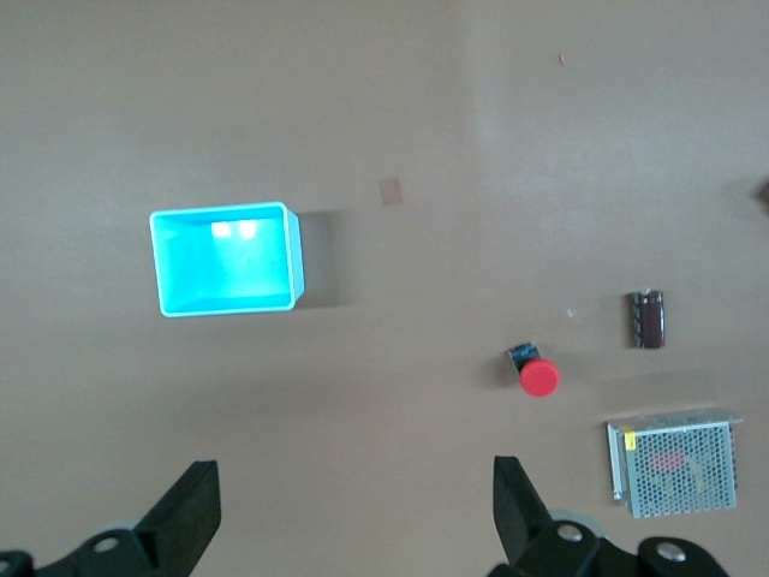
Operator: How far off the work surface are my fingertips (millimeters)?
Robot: 379 millimetres.
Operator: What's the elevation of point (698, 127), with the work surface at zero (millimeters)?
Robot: 0 millimetres.
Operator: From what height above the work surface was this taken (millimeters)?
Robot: 534 millimetres.
